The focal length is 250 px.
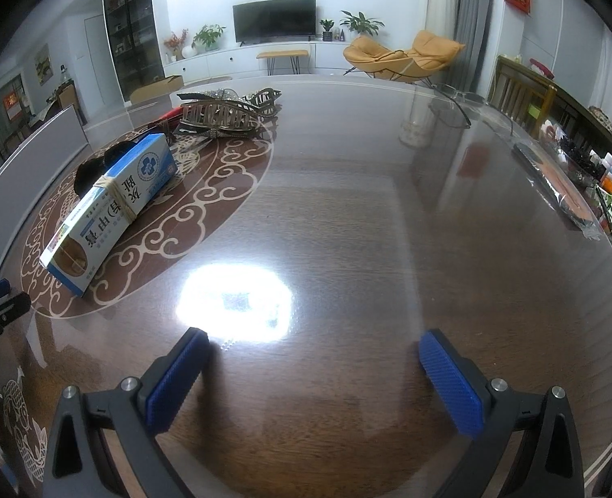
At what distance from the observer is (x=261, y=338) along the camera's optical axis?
0.367 ft

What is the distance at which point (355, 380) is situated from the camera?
0.322 feet

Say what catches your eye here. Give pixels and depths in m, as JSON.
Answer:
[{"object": "blue box", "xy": [109, 210], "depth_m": 0.138}]

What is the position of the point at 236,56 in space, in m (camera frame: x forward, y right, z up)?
(2.129, -0.802, 2.189)

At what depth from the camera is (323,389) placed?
9.6 centimetres

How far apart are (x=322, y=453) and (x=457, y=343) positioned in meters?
0.084

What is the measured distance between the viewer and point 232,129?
0.229 metres

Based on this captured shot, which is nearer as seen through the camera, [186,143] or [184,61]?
[186,143]

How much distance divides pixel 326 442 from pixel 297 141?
9.23 inches

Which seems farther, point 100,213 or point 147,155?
point 147,155

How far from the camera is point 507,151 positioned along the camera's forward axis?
0.796ft

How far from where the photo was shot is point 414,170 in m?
0.196

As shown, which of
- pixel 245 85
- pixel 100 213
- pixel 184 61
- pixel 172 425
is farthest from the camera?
pixel 184 61

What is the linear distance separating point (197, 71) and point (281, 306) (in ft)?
10.901

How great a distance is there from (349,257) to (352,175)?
80 millimetres

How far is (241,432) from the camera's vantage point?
0.083 m

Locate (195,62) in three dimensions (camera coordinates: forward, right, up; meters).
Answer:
(2.158, -1.336, 2.250)

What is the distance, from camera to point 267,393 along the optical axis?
9.5cm
